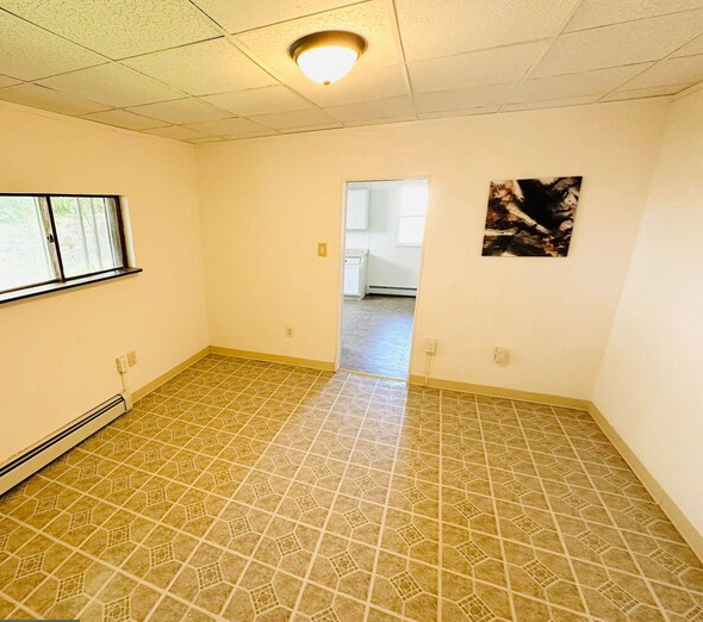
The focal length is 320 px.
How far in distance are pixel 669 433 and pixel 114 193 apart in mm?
4348

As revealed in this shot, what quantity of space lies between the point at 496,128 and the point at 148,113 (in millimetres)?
2662

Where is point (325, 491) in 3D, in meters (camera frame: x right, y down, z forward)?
(-0.16, 1.15, 2.03)

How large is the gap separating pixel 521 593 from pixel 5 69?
352 cm

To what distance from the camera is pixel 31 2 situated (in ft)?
3.72

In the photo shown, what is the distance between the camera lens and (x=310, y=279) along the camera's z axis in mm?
3505

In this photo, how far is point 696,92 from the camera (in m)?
2.04

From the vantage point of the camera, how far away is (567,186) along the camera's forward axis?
8.48ft

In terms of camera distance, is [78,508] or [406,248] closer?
[78,508]

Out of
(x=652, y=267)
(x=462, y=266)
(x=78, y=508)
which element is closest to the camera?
(x=78, y=508)

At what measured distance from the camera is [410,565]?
5.24 feet

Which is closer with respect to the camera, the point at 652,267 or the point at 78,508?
the point at 78,508

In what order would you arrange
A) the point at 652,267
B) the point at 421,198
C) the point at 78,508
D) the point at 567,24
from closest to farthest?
the point at 567,24 < the point at 78,508 < the point at 652,267 < the point at 421,198

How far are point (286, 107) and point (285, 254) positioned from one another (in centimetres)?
146

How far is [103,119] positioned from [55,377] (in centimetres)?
194

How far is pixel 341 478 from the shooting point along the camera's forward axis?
2137 mm

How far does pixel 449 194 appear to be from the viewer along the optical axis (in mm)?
2887

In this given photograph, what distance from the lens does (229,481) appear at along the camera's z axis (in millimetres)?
2085

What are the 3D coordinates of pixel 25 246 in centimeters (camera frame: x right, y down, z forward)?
(-218, -43, 217)

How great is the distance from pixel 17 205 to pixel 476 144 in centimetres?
334

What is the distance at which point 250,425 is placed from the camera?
266cm

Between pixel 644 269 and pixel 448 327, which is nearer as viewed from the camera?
pixel 644 269

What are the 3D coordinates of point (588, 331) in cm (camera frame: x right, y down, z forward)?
(207, 18, 282)
